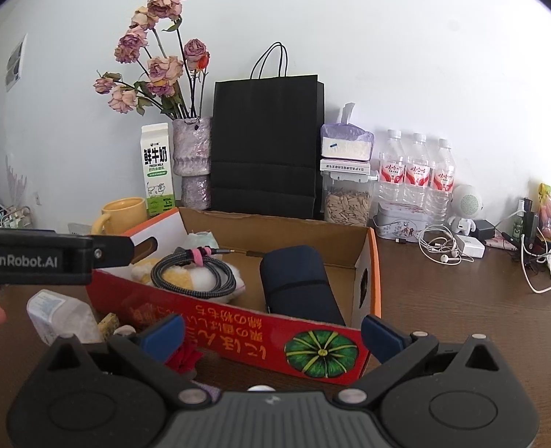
In this image, which is closer: point (341, 332) or the cardboard box at (233, 328)? For point (341, 332) versus the cardboard box at (233, 328), closer to the camera is point (341, 332).
Could you figure out which of point (432, 281) and point (144, 121) is farther away? As for point (432, 281) and point (144, 121), the farther away is point (144, 121).
Depth estimate for point (427, 174), please. Give it in cm. The z-distance from the camera to point (427, 174) is 54.4 cm.
I need to know which is nearer the camera, point (72, 100) or point (353, 301). Out of point (72, 100) and point (353, 301), closest to the camera is point (353, 301).
what depth is point (417, 47) at
Give it in cm. In this image, the depth of point (417, 47) is roughly 49.0 cm.
